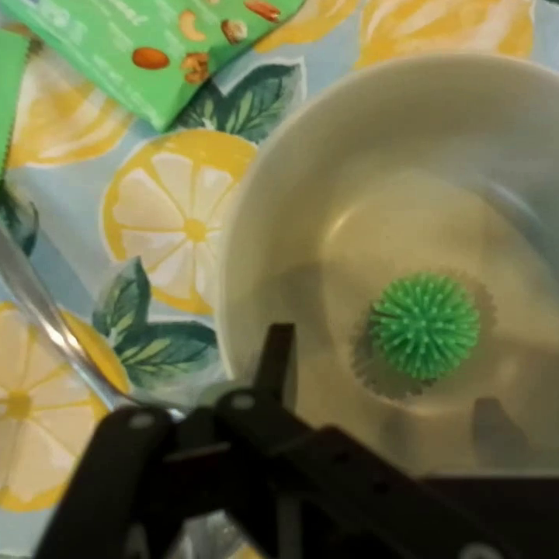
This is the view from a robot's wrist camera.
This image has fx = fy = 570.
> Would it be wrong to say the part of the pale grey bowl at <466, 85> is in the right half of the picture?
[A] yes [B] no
B
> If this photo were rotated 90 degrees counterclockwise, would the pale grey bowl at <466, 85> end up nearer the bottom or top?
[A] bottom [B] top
B
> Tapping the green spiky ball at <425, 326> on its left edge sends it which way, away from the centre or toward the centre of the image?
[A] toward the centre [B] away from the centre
B
